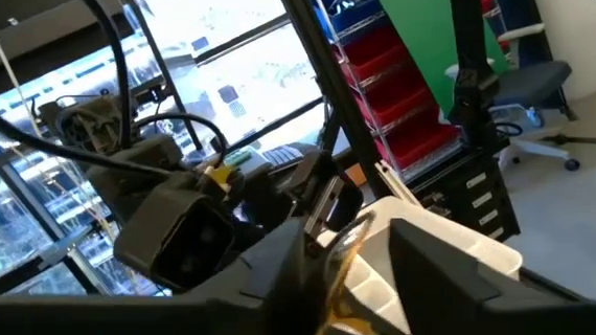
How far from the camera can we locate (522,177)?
82.77 inches

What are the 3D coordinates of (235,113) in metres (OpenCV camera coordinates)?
(-0.598, -0.518, 3.312)

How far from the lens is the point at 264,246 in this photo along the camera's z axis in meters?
0.09

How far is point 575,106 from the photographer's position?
251.0 cm

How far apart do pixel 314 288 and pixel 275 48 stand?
3.38 metres

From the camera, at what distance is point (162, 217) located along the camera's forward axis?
0.17 meters

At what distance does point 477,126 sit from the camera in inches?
25.88

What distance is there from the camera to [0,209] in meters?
3.00

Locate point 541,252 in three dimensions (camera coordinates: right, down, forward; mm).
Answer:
(1134, 397, 1515)

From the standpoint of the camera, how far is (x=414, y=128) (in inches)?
97.80

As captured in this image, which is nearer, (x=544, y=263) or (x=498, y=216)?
(x=498, y=216)

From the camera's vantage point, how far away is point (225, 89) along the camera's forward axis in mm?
3265

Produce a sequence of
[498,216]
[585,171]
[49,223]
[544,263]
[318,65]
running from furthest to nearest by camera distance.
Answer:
[49,223] > [585,171] > [544,263] > [498,216] > [318,65]

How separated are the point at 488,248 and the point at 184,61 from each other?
323.9 cm

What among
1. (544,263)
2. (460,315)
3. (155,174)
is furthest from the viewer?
(544,263)

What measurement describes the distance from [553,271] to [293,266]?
1.77m

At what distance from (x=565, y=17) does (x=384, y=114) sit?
4.757 feet

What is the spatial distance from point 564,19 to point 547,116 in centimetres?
69.8

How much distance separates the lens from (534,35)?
2.41 m

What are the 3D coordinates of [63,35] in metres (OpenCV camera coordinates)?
(-1.951, -1.099, 2.895)

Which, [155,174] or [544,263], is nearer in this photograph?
[155,174]

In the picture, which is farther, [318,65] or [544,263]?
[544,263]

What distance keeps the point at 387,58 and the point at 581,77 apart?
1.53m
